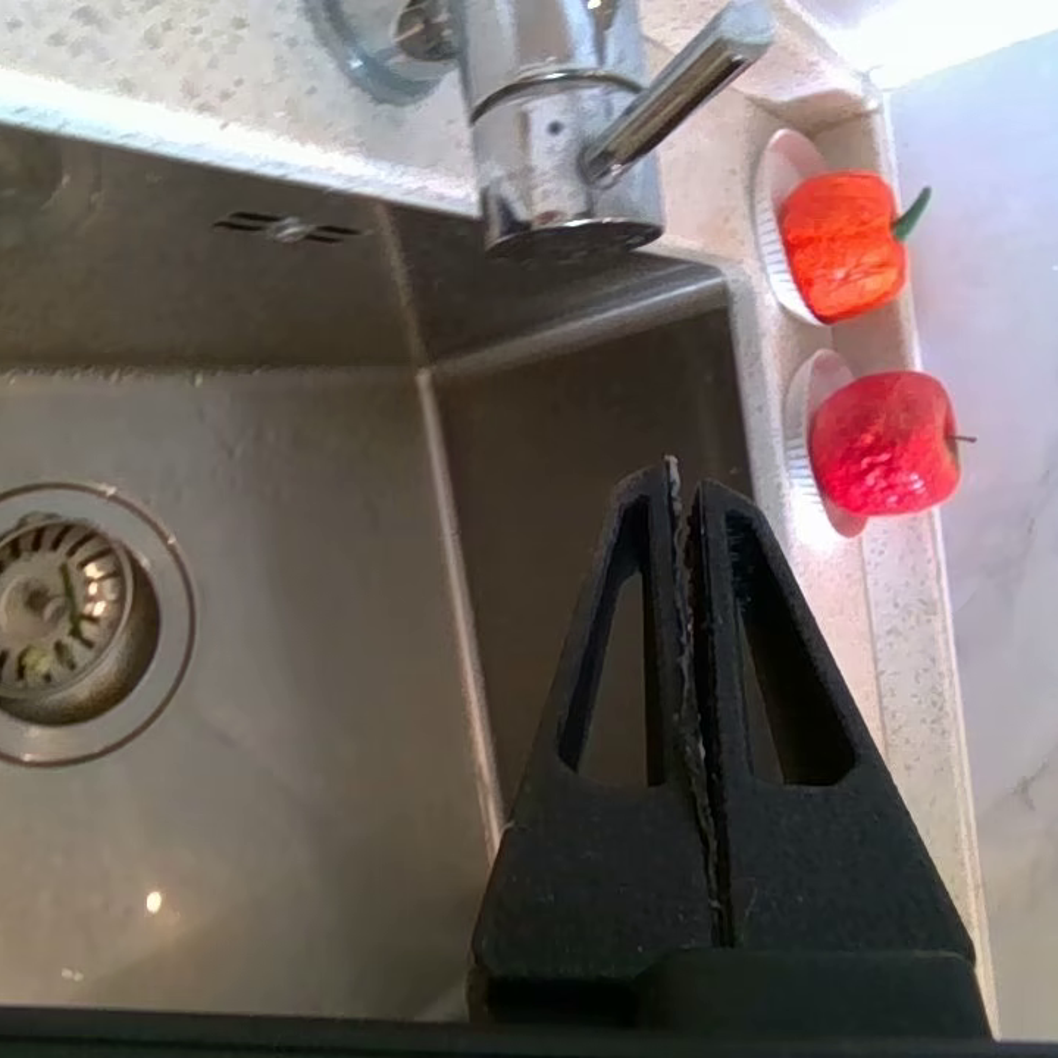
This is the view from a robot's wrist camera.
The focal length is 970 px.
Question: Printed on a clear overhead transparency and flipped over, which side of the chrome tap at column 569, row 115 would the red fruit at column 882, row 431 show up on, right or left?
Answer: left

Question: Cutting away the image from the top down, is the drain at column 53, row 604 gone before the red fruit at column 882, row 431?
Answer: no

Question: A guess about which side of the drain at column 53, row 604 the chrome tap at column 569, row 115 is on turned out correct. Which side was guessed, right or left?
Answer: right

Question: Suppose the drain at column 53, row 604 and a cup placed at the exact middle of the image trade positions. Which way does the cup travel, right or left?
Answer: left

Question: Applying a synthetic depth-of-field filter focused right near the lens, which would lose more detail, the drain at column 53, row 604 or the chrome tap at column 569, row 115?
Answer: the drain

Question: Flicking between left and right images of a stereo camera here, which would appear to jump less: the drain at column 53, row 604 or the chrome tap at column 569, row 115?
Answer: the drain

